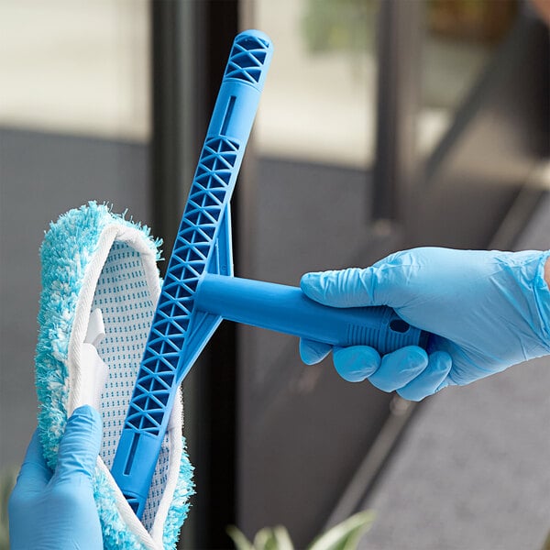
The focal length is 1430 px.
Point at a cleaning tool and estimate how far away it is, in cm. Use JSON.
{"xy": [217, 287], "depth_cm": 91.4}
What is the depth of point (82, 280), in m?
0.93
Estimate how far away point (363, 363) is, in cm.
93.0
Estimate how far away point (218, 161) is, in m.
0.93
